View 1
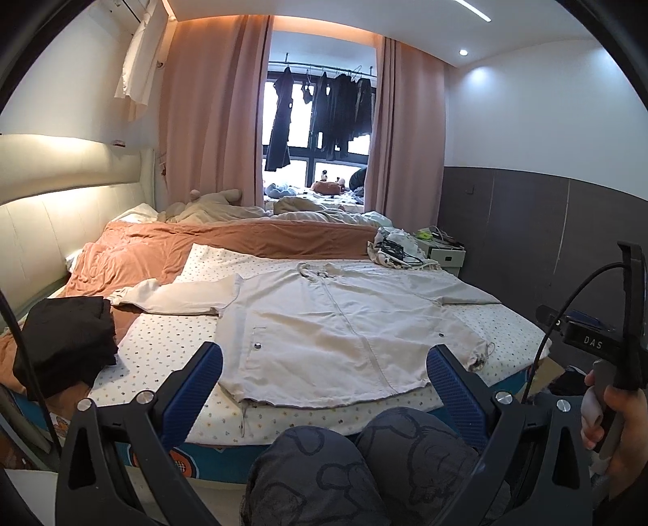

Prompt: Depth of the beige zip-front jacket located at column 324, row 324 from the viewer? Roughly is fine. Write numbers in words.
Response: sixty-one centimetres

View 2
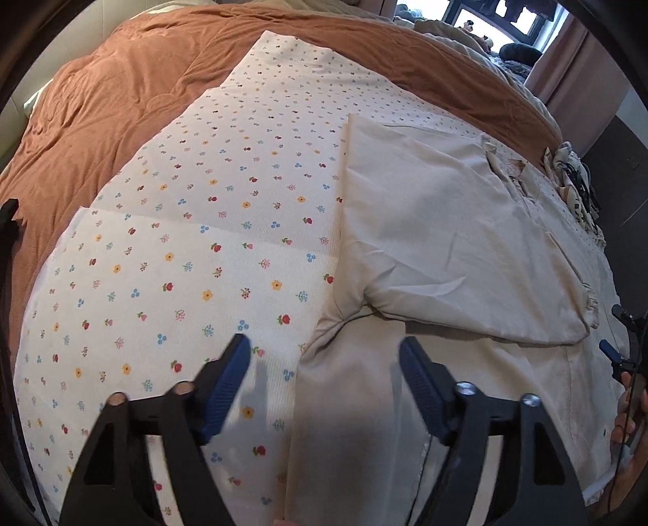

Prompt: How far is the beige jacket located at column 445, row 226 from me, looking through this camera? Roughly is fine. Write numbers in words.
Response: twenty-two centimetres

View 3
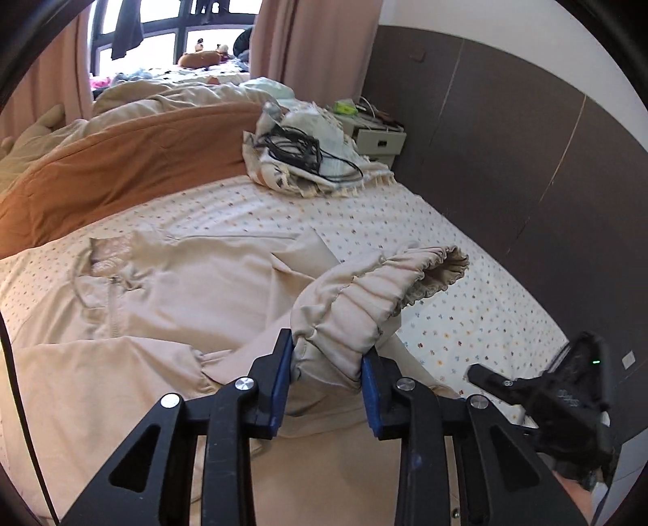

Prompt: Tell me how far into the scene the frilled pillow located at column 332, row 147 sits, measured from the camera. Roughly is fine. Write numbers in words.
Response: fifty-seven centimetres

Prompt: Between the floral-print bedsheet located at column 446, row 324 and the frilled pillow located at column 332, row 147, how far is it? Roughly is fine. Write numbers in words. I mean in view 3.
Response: forty-nine centimetres

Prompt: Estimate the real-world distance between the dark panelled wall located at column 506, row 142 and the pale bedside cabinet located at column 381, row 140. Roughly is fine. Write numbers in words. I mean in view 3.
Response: sixty-eight centimetres

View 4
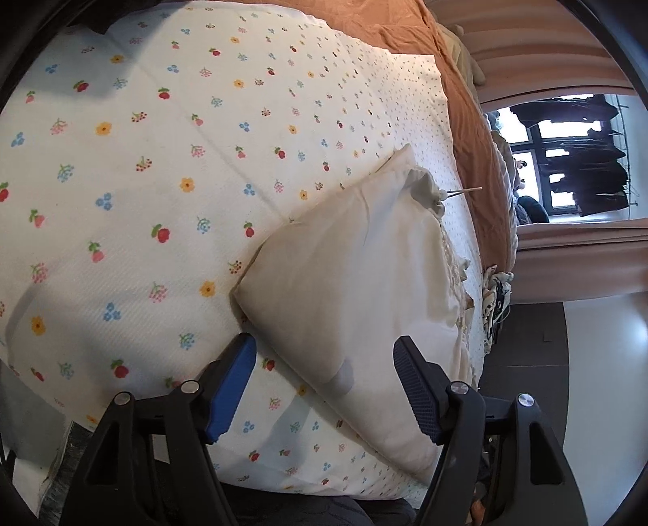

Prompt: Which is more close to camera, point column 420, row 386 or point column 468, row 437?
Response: point column 468, row 437

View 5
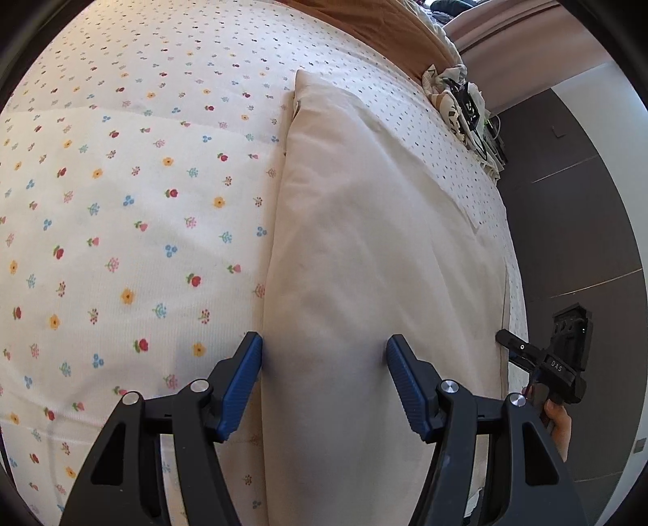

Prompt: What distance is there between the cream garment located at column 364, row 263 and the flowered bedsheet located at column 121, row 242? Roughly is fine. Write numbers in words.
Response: thirteen centimetres

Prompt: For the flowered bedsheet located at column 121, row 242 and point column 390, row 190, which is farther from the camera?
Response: point column 390, row 190

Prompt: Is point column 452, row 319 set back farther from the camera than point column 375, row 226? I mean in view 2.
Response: no

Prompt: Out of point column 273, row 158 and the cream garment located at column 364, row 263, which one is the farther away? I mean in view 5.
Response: point column 273, row 158

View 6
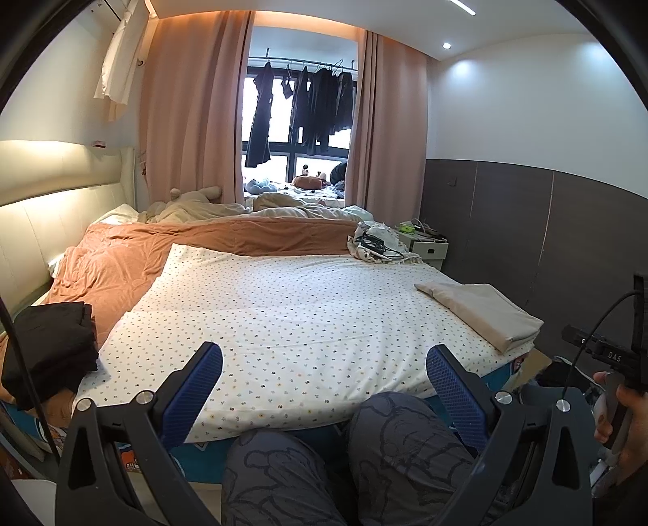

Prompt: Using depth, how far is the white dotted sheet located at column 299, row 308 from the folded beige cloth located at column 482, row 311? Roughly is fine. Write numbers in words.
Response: fifty-three centimetres

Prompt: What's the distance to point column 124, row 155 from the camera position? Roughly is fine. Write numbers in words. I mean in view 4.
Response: six centimetres

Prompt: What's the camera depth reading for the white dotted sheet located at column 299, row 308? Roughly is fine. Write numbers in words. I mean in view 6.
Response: sixty-seven centimetres

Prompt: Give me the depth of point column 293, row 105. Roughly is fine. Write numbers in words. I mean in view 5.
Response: eighteen centimetres

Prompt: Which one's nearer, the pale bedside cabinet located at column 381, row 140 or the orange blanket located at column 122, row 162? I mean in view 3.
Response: the orange blanket

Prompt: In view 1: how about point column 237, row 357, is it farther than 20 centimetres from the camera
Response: yes

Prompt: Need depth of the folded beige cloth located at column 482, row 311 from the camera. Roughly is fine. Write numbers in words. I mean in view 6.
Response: sixty-one centimetres

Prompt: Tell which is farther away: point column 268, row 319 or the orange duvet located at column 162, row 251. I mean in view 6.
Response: the orange duvet located at column 162, row 251

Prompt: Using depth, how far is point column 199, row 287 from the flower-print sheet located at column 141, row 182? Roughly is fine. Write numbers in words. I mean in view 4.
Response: five centimetres

